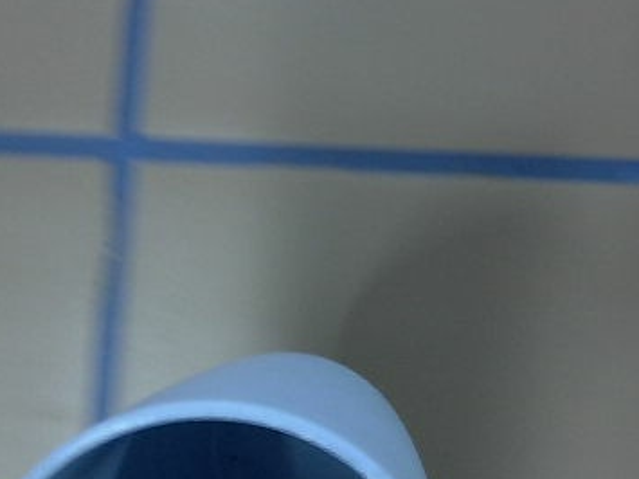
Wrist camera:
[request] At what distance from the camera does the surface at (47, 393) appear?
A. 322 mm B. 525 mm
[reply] A
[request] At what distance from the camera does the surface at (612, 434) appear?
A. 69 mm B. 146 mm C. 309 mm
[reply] C
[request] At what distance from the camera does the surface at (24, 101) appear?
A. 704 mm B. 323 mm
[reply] B
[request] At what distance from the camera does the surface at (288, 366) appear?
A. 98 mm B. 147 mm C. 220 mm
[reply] C
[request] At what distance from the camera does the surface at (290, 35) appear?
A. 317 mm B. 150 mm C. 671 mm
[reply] A
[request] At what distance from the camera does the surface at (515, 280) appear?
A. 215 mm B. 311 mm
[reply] B
